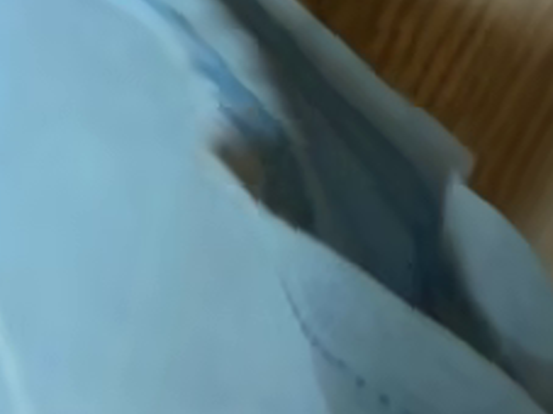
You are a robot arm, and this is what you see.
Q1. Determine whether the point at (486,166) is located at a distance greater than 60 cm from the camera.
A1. No

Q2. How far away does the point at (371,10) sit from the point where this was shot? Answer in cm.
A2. 32.2

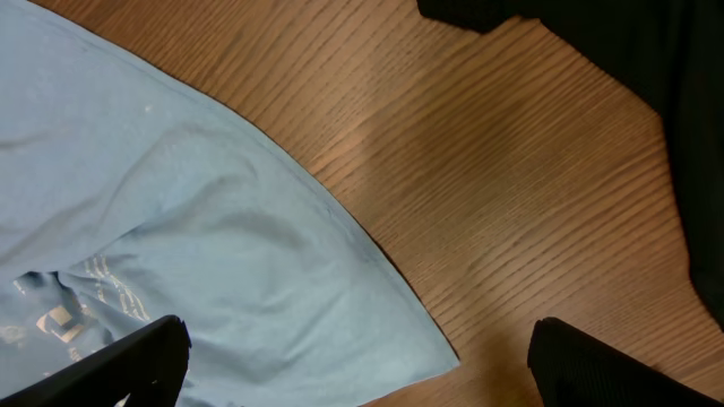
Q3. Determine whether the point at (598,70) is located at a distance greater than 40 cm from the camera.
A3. No

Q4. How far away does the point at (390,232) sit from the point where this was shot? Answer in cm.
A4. 33.7

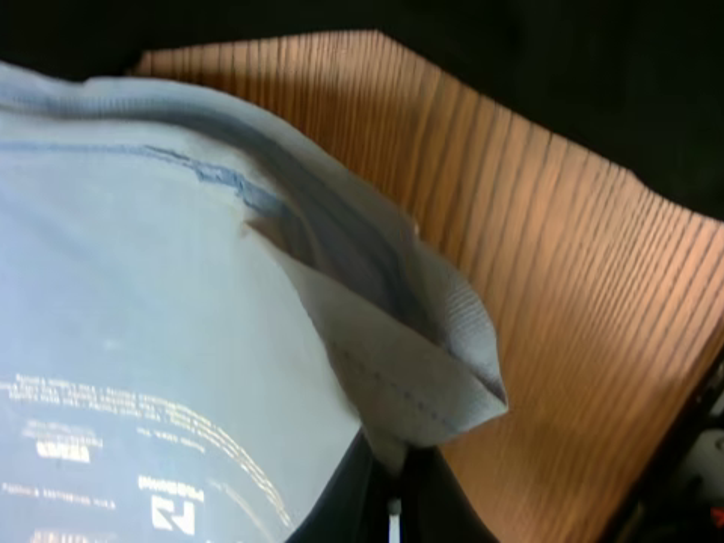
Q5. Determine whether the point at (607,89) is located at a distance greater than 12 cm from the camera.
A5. Yes

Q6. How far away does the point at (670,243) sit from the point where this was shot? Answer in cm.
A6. 24.7

